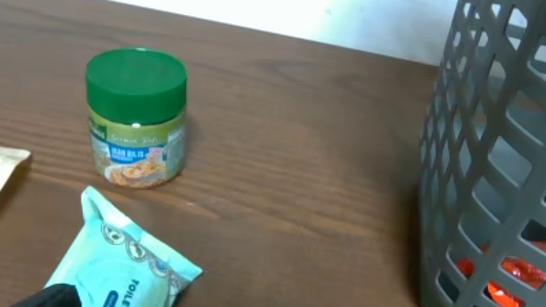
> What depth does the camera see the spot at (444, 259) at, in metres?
about 0.245 m
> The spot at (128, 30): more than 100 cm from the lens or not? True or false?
false
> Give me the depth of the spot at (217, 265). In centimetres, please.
about 29.7 cm
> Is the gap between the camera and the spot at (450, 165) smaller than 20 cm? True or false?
false
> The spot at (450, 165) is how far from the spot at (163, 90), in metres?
about 0.184 m
